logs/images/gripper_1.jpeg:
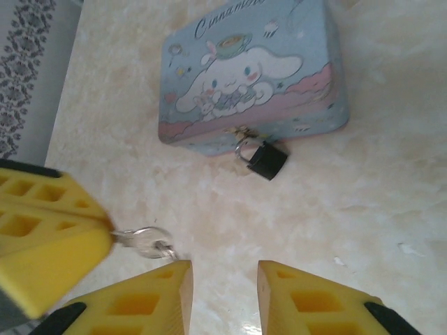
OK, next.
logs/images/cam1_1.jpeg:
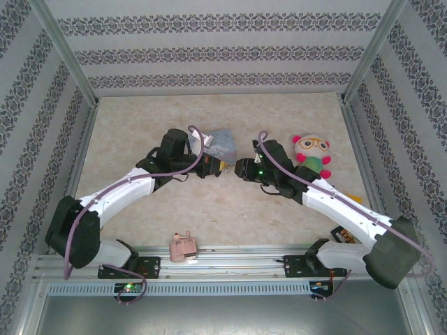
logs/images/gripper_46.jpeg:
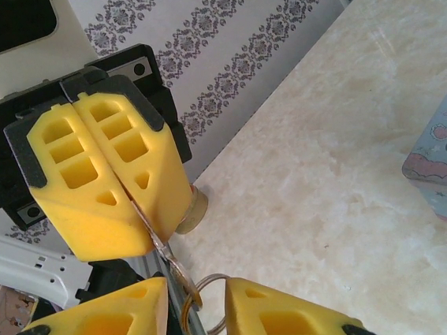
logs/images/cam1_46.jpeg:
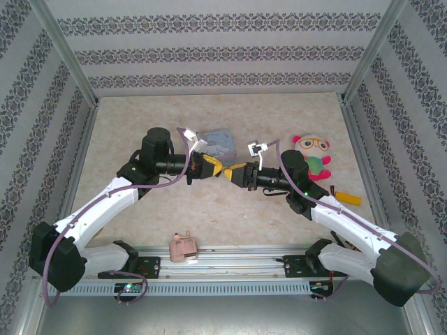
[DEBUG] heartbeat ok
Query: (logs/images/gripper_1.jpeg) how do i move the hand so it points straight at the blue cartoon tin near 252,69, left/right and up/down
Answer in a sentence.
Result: In the wrist camera view, aligning the jaws with the blue cartoon tin near 252,69 takes a move of 24mm to the right and 48mm up.
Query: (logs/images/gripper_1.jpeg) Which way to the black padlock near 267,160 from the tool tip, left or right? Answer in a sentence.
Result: To reach the black padlock near 267,160, the hand has to go right.
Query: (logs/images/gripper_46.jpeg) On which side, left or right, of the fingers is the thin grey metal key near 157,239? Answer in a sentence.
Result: With respect to the fingers, the thin grey metal key near 157,239 is located on the left.
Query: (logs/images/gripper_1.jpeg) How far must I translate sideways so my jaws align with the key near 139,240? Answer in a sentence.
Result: The left/right displacement of the key near 139,240 relative to the tool tip is 35mm to the left.
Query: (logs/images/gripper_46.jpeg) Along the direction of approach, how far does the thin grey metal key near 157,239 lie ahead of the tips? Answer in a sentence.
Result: Depth-wise, along the approach, the thin grey metal key near 157,239 lies in front of the fingers by 9mm.
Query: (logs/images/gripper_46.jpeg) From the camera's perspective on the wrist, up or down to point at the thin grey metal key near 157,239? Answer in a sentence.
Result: To face the thin grey metal key near 157,239 head-on, the arm should shift in its camera frame up.
